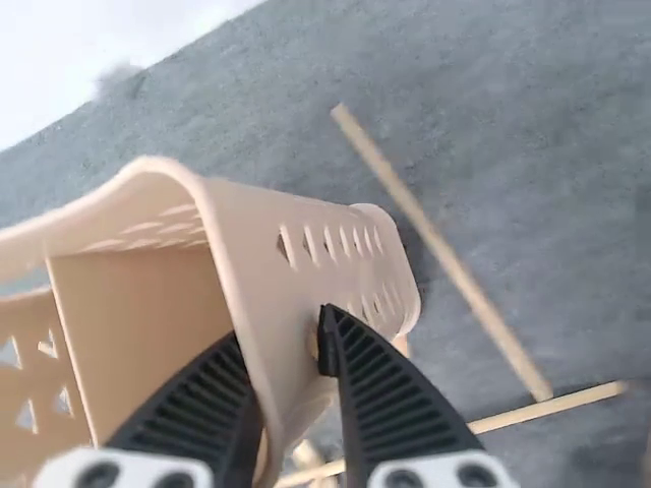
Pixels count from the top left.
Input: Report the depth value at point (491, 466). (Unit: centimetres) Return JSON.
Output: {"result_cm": 7.7}
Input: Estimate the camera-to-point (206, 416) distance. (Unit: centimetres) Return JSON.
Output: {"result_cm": 8.9}
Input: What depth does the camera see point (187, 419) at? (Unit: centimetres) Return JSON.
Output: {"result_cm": 8.7}
